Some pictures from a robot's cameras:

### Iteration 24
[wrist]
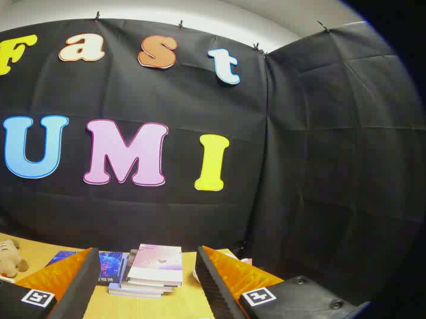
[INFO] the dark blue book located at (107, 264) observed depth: 47.1 centimeters

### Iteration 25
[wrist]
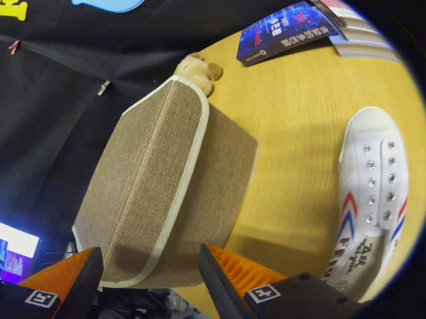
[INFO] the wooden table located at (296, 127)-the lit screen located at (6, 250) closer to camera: the wooden table

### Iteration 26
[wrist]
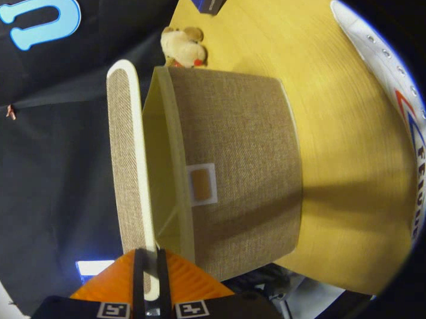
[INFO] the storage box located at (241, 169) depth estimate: 20.2 centimeters
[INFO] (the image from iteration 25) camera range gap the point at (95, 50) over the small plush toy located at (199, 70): 24.4 centimeters

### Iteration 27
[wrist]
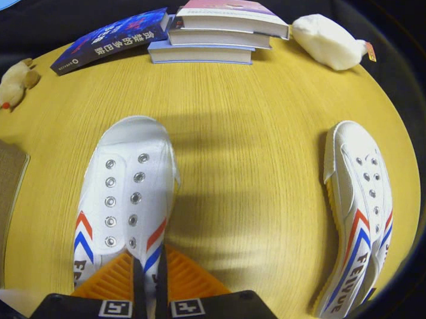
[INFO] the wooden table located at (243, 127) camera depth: 22.3 centimeters

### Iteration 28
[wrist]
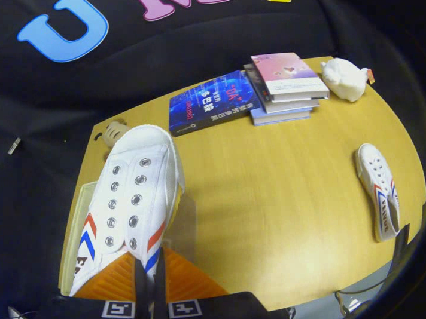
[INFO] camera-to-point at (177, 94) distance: 72.2 centimeters
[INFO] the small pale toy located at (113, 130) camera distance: 59.0 centimeters
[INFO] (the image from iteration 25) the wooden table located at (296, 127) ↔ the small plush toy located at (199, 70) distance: 34.4 centimeters
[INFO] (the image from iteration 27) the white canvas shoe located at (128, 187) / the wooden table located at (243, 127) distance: 14.8 centimeters
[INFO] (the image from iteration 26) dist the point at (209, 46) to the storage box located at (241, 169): 38.0 centimeters
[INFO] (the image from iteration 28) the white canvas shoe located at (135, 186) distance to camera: 13.9 centimeters
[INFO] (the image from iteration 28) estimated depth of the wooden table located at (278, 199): 39.2 centimeters
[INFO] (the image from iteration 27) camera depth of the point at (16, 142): 22.2 centimeters
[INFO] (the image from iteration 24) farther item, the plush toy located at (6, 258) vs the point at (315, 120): the point at (315, 120)
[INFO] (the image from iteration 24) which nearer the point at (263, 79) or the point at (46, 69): the point at (46, 69)
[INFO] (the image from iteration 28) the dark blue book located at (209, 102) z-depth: 54.6 centimeters
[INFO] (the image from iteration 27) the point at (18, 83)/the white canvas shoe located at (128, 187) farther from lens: the point at (18, 83)
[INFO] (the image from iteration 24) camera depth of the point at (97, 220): 70.7 centimeters
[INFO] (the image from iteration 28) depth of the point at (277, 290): 27.1 centimeters
